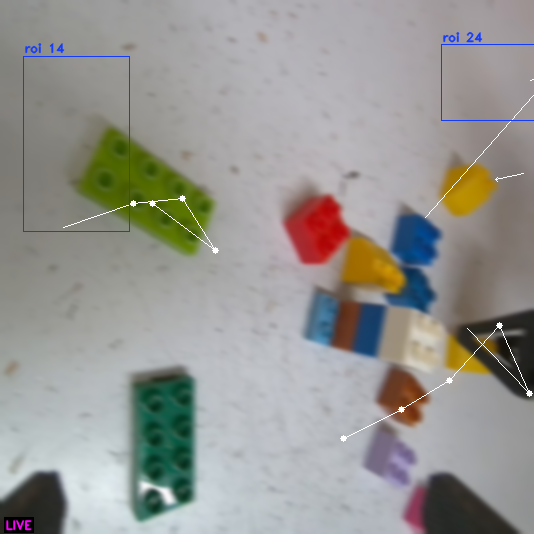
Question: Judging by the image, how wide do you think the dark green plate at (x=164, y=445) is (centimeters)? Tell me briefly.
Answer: About 3.3 cm.

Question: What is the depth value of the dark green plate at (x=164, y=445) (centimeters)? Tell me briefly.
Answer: 19.2 cm.

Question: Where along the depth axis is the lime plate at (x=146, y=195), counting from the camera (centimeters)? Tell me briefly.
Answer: Its depth is about 18.1 cm.

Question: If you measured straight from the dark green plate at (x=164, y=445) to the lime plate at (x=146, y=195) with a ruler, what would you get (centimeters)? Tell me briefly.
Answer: Roughly 11.8 cm in a straight line.

